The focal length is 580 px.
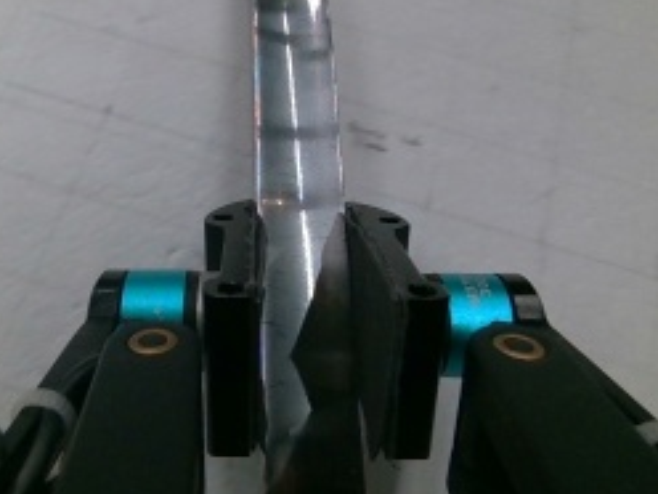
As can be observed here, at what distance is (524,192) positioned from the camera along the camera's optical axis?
12.7cm

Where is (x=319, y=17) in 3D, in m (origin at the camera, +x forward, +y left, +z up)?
(0.116, 0.002, 0.047)

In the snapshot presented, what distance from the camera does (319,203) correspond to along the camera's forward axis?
3.91 inches

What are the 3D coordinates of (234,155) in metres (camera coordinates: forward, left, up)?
(0.119, 0.020, 0.019)

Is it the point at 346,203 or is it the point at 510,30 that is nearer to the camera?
the point at 346,203

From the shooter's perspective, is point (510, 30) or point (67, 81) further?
point (510, 30)

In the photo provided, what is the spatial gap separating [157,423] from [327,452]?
34 mm

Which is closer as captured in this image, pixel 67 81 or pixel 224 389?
pixel 224 389

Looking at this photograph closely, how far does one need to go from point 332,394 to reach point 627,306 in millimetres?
69

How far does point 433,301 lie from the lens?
7.1cm

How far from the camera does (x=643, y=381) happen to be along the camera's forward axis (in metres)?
0.117

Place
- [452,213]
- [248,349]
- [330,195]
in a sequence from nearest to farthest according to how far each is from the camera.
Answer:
[248,349], [330,195], [452,213]

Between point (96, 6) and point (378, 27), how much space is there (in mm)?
67

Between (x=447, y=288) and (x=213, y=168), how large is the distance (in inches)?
2.31

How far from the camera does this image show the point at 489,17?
14.2 centimetres

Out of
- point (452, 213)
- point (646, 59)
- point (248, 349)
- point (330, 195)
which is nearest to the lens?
point (248, 349)

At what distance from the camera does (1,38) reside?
120mm

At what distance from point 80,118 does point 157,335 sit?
7.0cm

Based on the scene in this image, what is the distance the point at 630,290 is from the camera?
123 mm

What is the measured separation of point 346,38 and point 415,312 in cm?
8.4

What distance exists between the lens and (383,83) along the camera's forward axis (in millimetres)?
131

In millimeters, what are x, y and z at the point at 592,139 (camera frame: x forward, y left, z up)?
(134, -57, 24)

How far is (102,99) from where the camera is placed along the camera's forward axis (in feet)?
0.389
